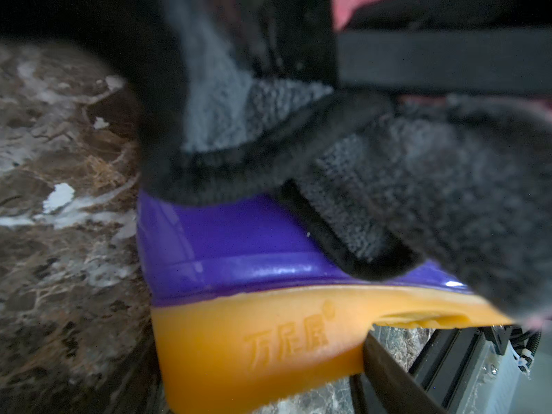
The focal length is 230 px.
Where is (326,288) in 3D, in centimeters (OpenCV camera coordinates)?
(1.5, 2.4, 7.4)

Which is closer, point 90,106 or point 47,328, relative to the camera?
point 47,328

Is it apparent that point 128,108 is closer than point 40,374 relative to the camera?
No

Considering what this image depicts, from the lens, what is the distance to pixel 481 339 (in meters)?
0.293

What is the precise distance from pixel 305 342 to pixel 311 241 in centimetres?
2.8

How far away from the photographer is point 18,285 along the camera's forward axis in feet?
0.240

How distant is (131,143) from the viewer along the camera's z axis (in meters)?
0.105

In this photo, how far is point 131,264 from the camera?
96 millimetres

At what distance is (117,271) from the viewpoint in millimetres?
92

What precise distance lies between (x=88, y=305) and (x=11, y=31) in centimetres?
10.9

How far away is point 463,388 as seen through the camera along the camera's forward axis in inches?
9.53

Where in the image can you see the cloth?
(428, 172)

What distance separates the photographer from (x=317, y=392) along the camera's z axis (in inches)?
5.62

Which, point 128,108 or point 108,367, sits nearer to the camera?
point 108,367

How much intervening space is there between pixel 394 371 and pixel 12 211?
0.455 feet

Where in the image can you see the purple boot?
(230, 244)

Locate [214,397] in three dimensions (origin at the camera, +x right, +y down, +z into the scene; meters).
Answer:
(-0.017, 0.048, 0.061)

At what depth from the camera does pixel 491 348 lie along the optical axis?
0.297m

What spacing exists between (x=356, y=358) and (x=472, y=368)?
0.922 ft
